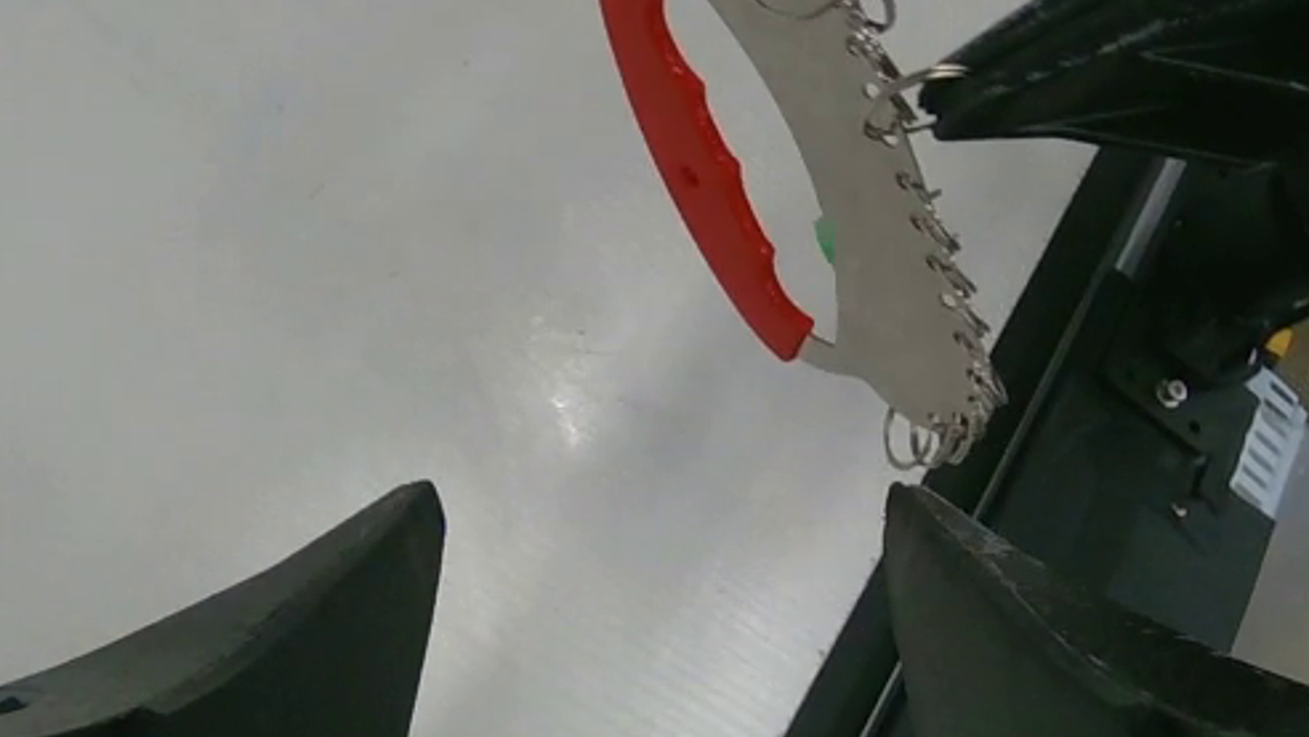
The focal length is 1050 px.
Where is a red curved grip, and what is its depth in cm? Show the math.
Position in the image: (669, 97)
Edges: (661, 169), (722, 143)
Size in the image = √((722 - 661)² + (169 - 143)²) = 66 px
True size ≈ 1.7 cm
Distance = focal length × true size / size in the image = 1050 × 1.7 / 66 = 27.0 cm
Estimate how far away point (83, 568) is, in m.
0.340
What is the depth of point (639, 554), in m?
0.400
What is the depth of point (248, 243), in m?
0.383
